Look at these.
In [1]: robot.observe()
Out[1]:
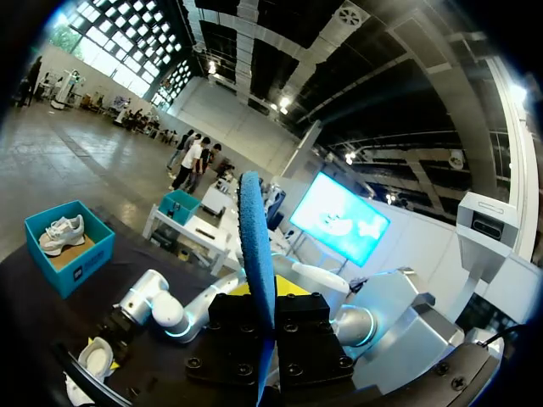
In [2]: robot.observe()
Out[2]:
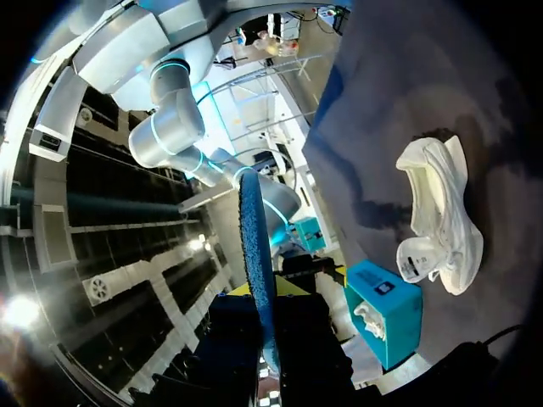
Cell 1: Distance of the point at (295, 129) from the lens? Approximately 729 centimeters
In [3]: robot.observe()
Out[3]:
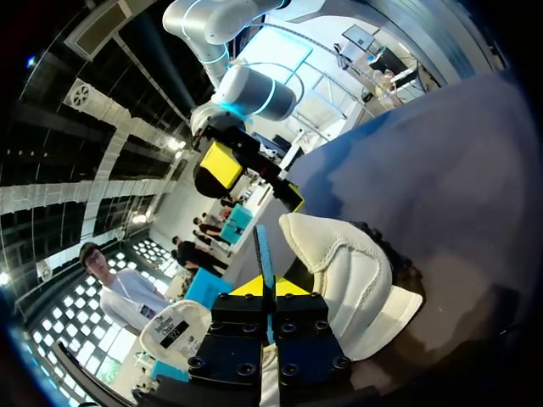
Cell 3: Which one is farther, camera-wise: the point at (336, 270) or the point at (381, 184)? The point at (381, 184)
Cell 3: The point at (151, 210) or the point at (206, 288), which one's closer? The point at (206, 288)
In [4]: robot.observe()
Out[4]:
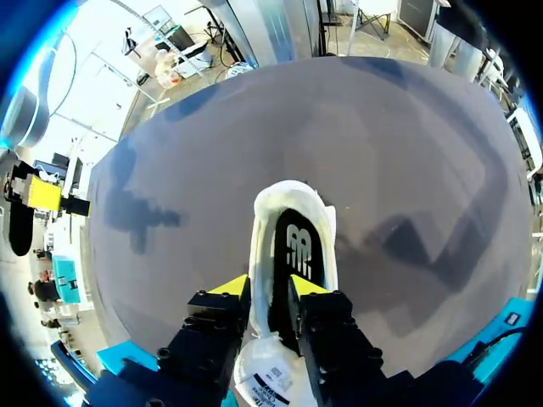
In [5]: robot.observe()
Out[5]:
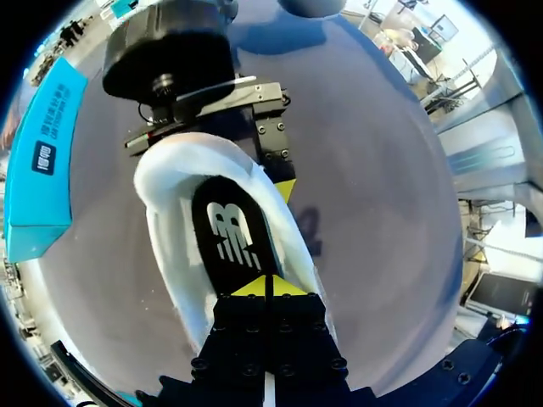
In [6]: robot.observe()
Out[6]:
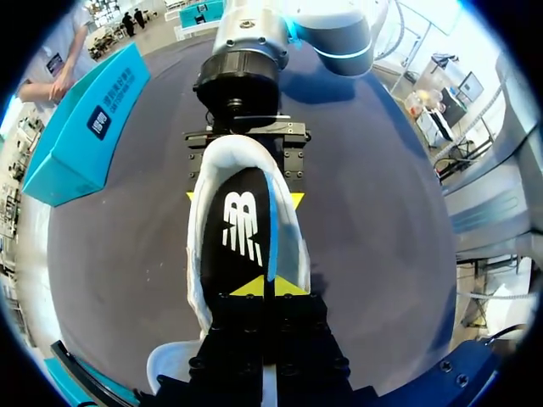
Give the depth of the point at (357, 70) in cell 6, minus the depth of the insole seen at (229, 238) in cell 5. 8 centimeters
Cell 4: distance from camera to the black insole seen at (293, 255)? Approximately 13 centimeters
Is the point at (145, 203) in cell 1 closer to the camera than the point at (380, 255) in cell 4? No
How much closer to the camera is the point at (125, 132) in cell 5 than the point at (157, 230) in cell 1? 130 centimeters
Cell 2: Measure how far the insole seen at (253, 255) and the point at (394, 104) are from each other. Approximately 38 centimeters
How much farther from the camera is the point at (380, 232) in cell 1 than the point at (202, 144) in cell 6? 159 centimeters
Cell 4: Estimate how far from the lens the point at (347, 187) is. Approximately 22 centimeters
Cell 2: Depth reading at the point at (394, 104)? Approximately 25 centimeters
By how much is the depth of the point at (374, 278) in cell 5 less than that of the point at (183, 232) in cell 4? 10 centimeters
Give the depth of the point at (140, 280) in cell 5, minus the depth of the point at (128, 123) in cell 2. -419 centimeters
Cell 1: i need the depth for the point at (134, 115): Approximately 559 centimeters
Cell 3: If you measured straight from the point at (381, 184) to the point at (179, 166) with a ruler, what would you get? Approximately 732 centimeters
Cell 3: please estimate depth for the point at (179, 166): Approximately 631 centimeters
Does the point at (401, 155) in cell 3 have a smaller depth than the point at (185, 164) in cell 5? No
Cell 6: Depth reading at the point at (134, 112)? Approximately 28 centimeters
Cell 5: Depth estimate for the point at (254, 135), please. Approximately 18 centimeters
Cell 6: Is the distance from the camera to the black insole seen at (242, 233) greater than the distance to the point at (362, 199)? No
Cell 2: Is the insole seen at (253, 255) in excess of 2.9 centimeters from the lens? Yes
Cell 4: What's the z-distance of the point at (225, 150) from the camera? Approximately 28 centimeters
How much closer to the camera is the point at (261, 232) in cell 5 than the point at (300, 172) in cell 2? 141 centimeters
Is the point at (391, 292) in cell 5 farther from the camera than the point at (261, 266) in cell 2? Yes
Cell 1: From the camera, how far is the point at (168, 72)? Approximately 574 centimeters
